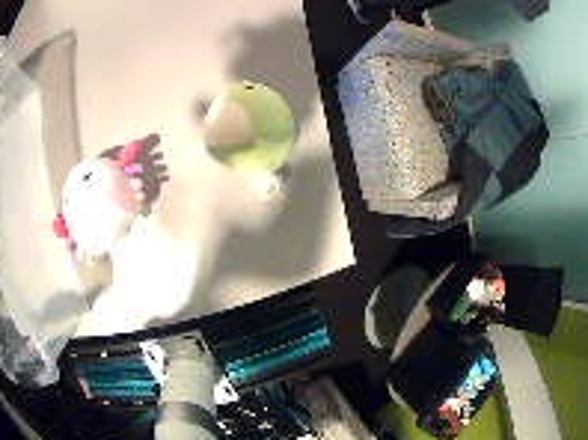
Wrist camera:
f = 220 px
> What's the difference between how far the surface at (360, 96) is and how far the surface at (176, 46) is from the camera (centimeters)? A rough figure will do. Tell me briefly.
Around 61 cm, I think.
> Is the surface at (179, 283) out past 80 cm from the camera?
no
> In this picture, how far from the camera is the surface at (396, 286) (centimeters)? A rough figure will do. Tell me briefly.
137 cm from the camera.
> What's the camera's distance to the surface at (245, 224) (centimeters)? A rough figure will do. Tell me briefly.
The camera is 37 cm from the surface at (245, 224).
> Distance of the surface at (173, 43) relative to the surface at (360, 96) (centimeters)? A rough figure will do. Tell me briefly.
86 cm
> How far apart are the surface at (176, 46) and the surface at (179, 283) in real space, point to point (centimeters)? A rough figure will do. Tell me briefly.
About 39 cm, straight-line.
> Of the surface at (173, 43) and the surface at (411, 301), which one is farther from the camera? Tell me briefly.
I'd go with the surface at (411, 301).
> Could you tell me how far apart the surface at (245, 224) and the surface at (396, 286) really are (centimeters)? A rough figure will do. Tell me briefly.
My estimate is 133 cm.
